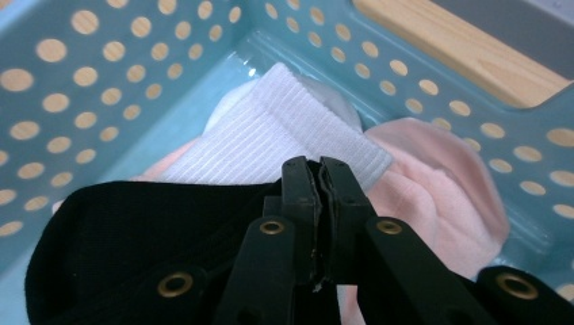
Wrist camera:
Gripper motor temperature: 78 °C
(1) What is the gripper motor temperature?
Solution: The gripper motor temperature is 78 °C.
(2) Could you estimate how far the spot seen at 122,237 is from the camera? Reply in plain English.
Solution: The spot seen at 122,237 sits 123 millimetres from the camera.
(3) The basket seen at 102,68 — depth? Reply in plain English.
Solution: The estimated depth of the basket seen at 102,68 from the camera is 120 millimetres.
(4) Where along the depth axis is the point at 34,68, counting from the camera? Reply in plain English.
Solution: The point at 34,68 is at a depth of 102 millimetres.
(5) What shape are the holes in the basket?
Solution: The holes in the basket are round.
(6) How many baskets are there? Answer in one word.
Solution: One
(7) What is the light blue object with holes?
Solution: It is a basket.
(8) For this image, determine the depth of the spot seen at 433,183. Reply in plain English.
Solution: In this image, the depth of the spot seen at 433,183 is roughly 130 millimetres.
